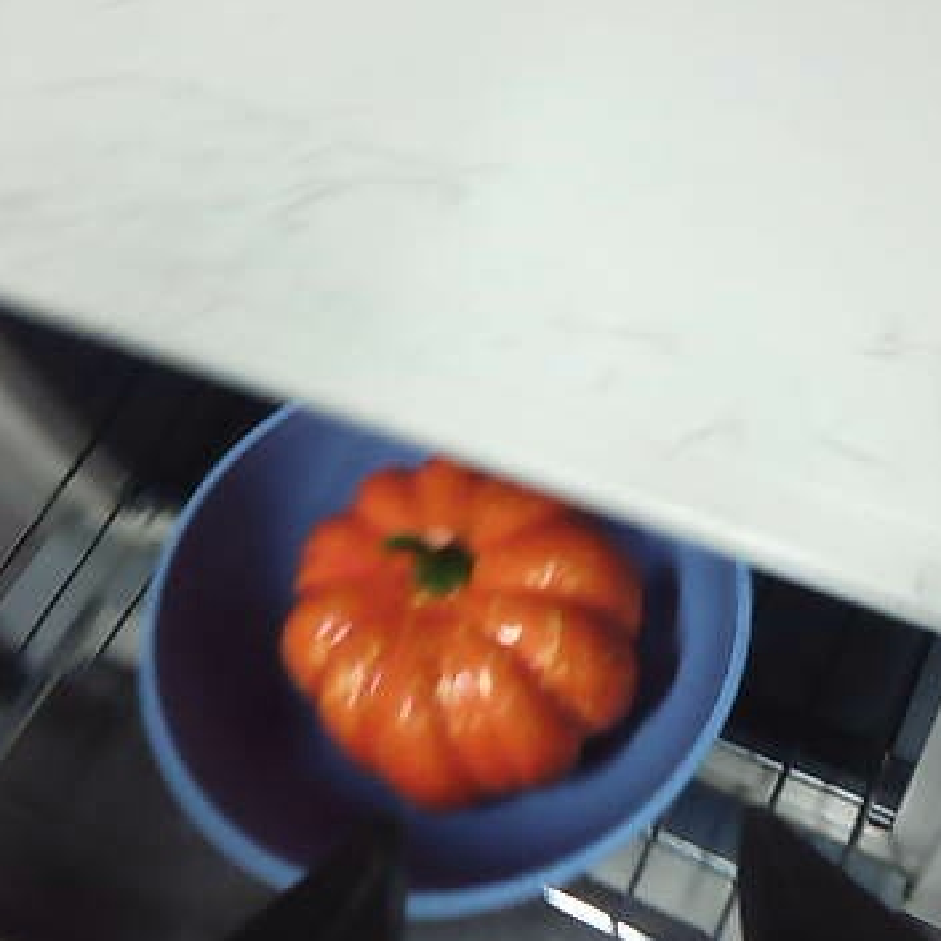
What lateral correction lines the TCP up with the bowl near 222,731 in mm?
76 millimeters to the left.
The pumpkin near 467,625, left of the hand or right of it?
Left.
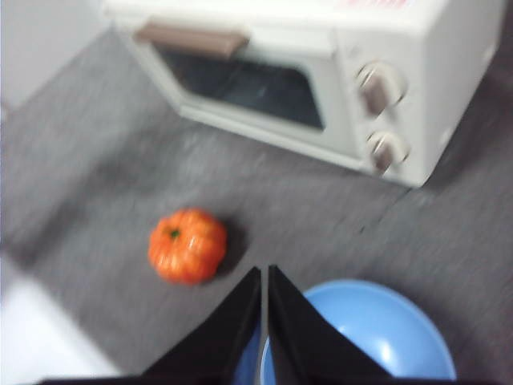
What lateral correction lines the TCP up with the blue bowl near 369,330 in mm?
89 millimeters to the right.
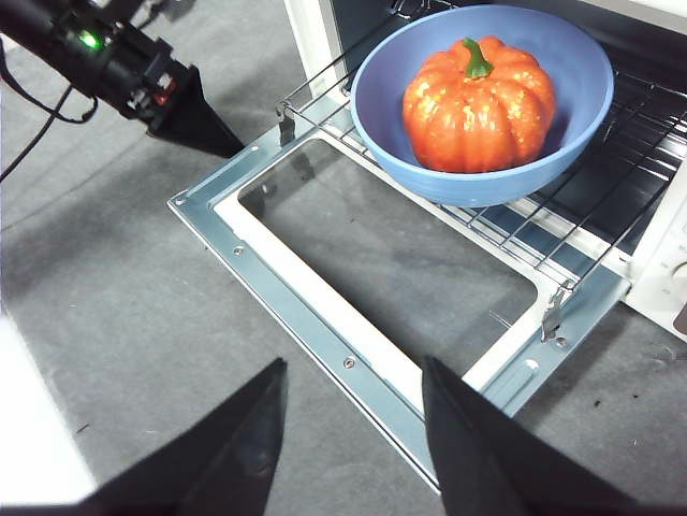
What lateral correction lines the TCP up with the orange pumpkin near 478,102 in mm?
63 millimeters to the right.
